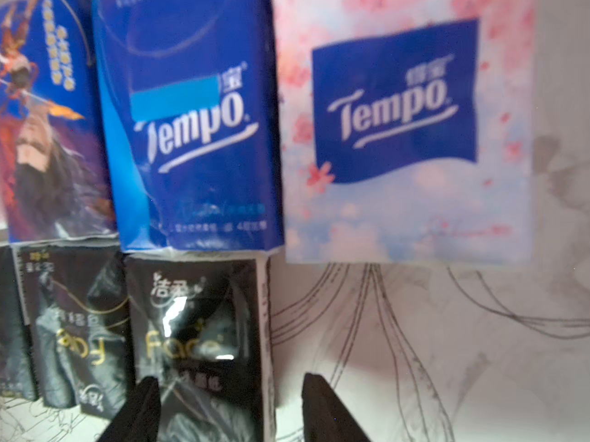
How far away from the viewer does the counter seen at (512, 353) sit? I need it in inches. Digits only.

4.1

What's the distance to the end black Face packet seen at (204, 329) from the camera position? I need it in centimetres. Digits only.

9.1

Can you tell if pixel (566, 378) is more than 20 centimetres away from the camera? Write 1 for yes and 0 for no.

0

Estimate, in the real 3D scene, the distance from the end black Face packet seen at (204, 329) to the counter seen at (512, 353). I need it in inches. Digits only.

3.5

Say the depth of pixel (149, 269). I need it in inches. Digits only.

3.6

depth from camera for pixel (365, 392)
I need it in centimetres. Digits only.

11.1

